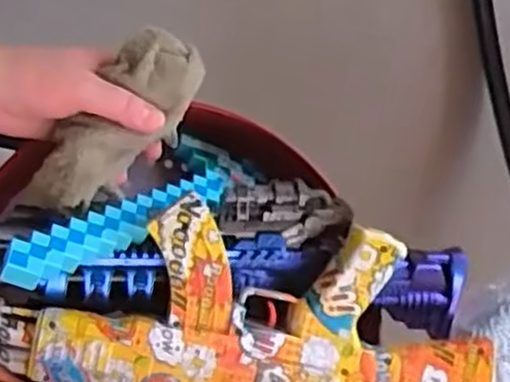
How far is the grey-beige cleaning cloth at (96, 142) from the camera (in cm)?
51.3
